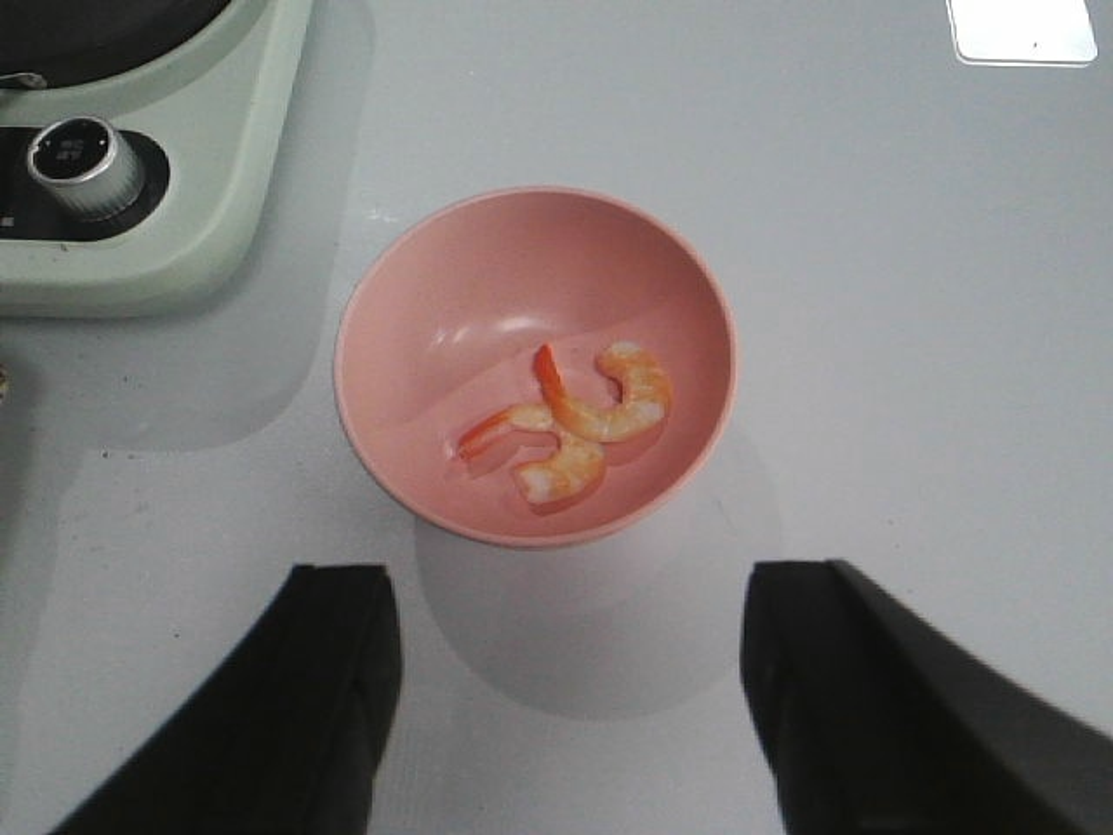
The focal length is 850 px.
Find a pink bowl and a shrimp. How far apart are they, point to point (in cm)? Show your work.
Pink bowl: at (512, 270), depth ≈ 33.1 cm
Shrimp: at (628, 364), depth ≈ 32.7 cm
Difference in the image plane ≈ 5.8 cm
Depth difference = 33.1 - 32.7 = 0.4 cm
Total distance = √(difference in the image plane² + depth difference²) = √(5.8² + 0.4²) = 5.8 cm
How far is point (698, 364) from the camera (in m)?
0.303
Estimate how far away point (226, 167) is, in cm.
32.3
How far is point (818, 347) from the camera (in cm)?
35.0
